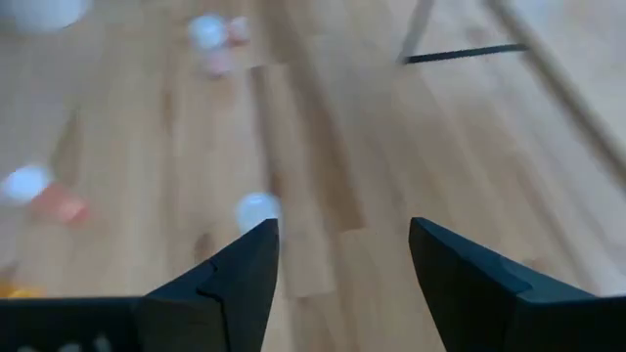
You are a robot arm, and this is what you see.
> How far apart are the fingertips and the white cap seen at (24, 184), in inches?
About 14.0 in.
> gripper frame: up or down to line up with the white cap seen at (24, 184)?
Down.
